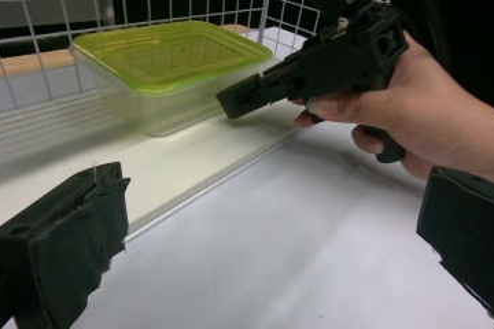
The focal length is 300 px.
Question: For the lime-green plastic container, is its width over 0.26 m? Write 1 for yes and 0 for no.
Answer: 0

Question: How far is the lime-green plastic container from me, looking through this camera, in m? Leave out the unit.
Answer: 0.302

